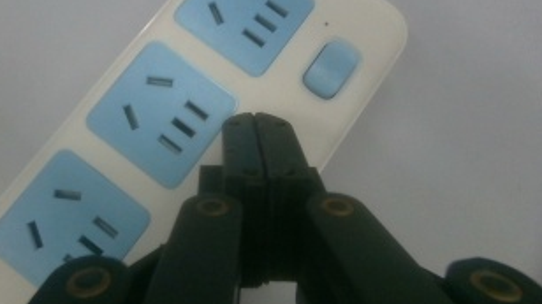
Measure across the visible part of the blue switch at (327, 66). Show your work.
Physical size: about 1.1 cm
Edges: (317, 58), (347, 80)
Apparent size = sqrt((347 - 317)^2 + (80 - 58)^2) = 37 px
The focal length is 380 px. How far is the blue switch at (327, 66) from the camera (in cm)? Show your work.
Distance from the camera = focal length * physical size / apparent size = 380 * 1.1 / 37 = 11.3 cm
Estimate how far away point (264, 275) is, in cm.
7.8
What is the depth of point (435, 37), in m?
0.156
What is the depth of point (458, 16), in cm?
15.8
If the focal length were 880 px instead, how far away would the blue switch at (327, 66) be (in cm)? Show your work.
Distance from the camera = focal length * physical size / apparent size = 880 * 1.1 / 37 = 26.2 cm
